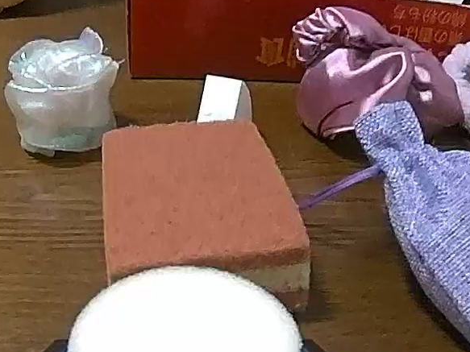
- For the crumpled plastic cup at (61, 99) to have a larger x coordinate than the lilac drawstring pouch at (464, 232), which way must the x-axis increase across the image: left or right?
- Left
- To shrink the gap between the crumpled plastic cup at (61, 99) and the lilac drawstring pouch at (464, 232), which way in the picture should the crumpled plastic cup at (61, 99) be slid, left or right?
- Right
